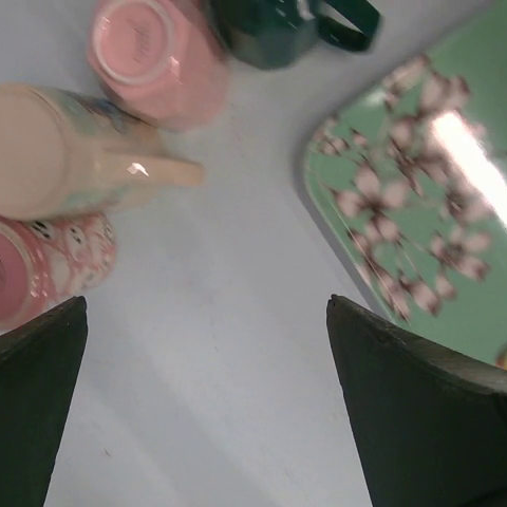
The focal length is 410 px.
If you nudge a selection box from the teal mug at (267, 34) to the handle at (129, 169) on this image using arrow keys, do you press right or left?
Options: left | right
left
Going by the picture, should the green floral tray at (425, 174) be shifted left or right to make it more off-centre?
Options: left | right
right
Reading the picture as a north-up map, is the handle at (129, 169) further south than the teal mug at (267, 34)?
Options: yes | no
yes
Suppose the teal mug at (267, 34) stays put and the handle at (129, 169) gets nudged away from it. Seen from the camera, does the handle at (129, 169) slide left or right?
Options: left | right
left
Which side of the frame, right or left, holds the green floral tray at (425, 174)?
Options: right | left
right
